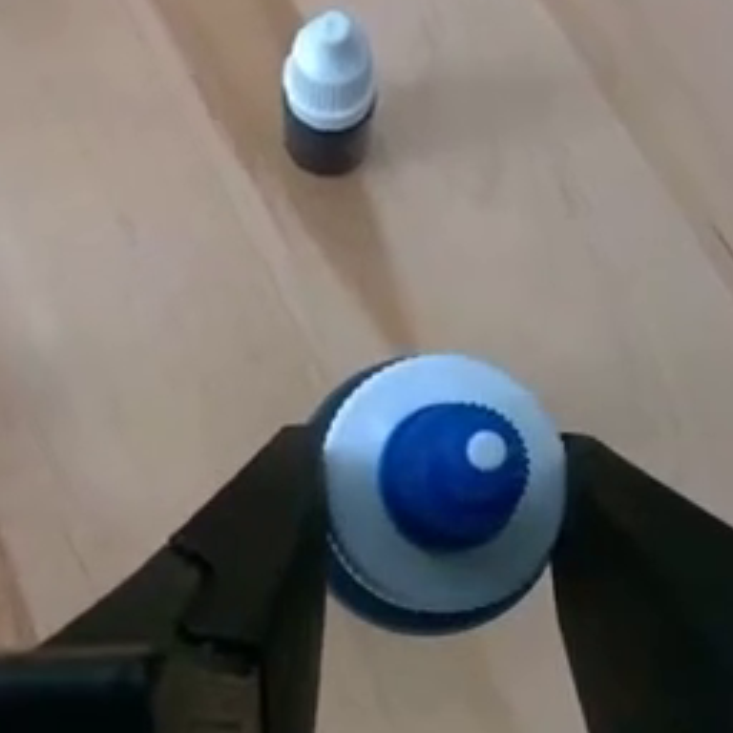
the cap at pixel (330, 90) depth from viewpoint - 7in
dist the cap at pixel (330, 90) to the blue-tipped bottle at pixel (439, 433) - 4in
